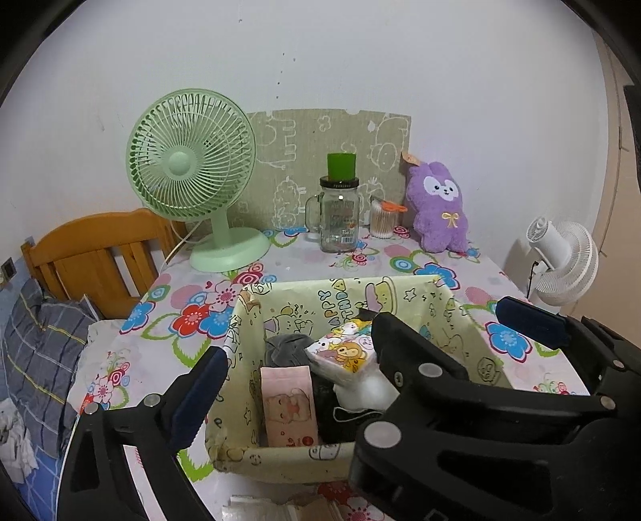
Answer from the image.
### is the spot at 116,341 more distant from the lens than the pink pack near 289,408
yep

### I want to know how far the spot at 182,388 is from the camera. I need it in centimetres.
roughly 7.6 centimetres

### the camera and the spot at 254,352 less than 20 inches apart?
yep

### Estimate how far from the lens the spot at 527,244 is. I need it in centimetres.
roughly 66.9 centimetres

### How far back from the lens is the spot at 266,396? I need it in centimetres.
roughly 17.1 centimetres

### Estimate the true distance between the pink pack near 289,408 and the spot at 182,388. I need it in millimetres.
roughly 109 millimetres

